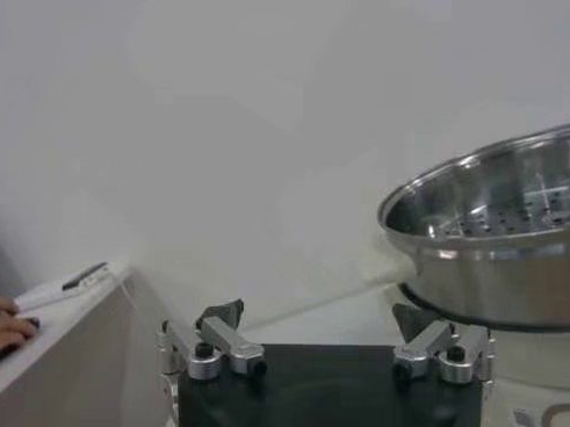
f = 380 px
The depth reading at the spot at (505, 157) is 18.0 in.
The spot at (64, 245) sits 29.5 in from the camera.
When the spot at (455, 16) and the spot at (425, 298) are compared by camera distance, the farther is the spot at (455, 16).
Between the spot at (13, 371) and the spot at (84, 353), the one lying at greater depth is the spot at (84, 353).
